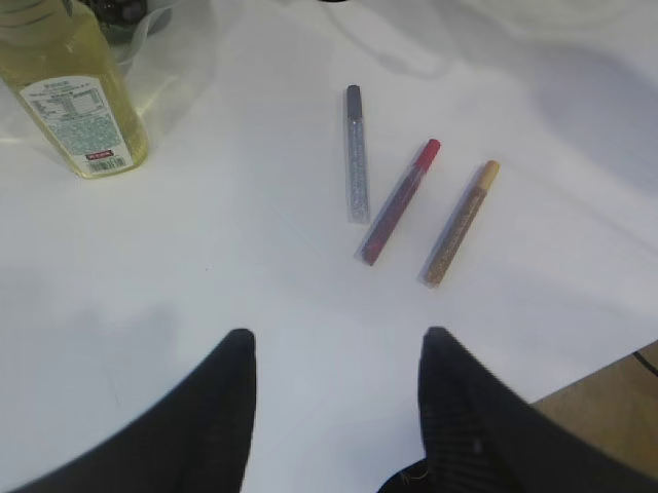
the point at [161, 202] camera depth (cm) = 40.7
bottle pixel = [71, 92]
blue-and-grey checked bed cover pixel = no blue-and-grey checked bed cover in this image
